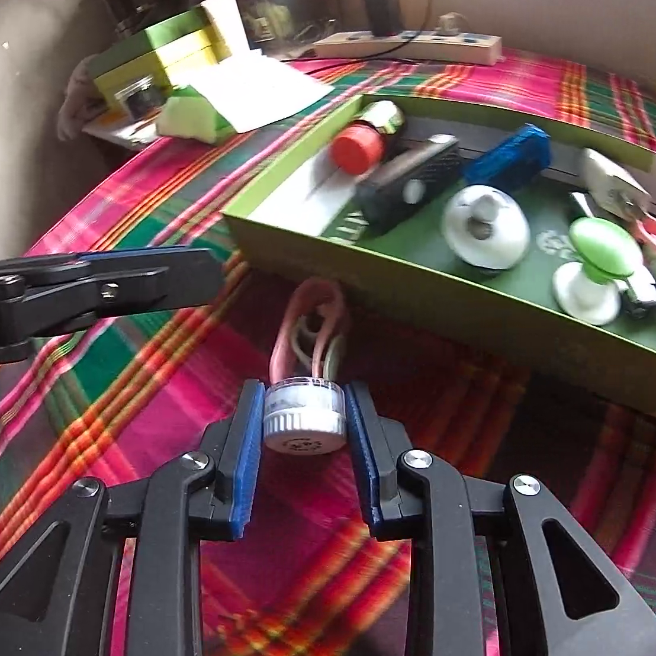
Operator: If you cut the picture in two and binned the half without the part of the plaid cloth at (x=107, y=402), which half, right or left, did you bin?
Robot: right
Operator: Which side of the image, left or right, is nearer to the plaid cloth at (x=107, y=402)?
Robot: left
